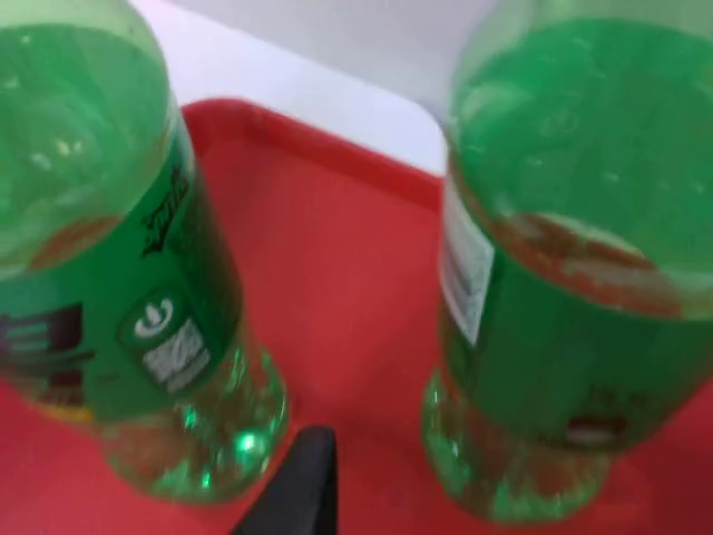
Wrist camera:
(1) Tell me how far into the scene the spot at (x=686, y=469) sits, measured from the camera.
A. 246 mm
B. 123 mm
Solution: A
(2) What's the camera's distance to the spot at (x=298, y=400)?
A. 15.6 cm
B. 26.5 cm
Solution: B
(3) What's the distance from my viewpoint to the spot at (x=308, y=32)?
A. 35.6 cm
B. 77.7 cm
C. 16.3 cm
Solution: A
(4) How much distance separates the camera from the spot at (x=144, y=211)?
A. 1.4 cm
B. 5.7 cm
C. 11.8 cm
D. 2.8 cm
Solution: C
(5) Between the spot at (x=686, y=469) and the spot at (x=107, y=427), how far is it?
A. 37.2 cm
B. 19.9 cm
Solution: B
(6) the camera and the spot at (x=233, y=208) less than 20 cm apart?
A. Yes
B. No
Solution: B
